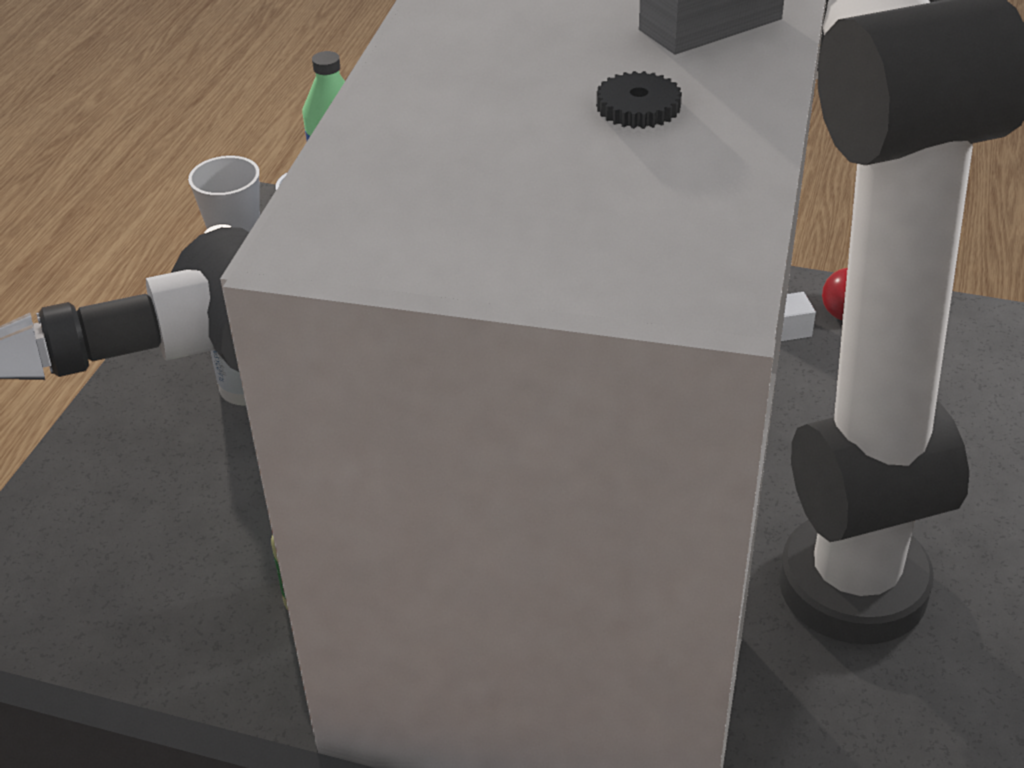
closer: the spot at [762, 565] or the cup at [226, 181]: the spot at [762, 565]
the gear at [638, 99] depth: 0.67 m
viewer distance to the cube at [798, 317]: 1.46 m
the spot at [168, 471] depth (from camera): 1.36 m
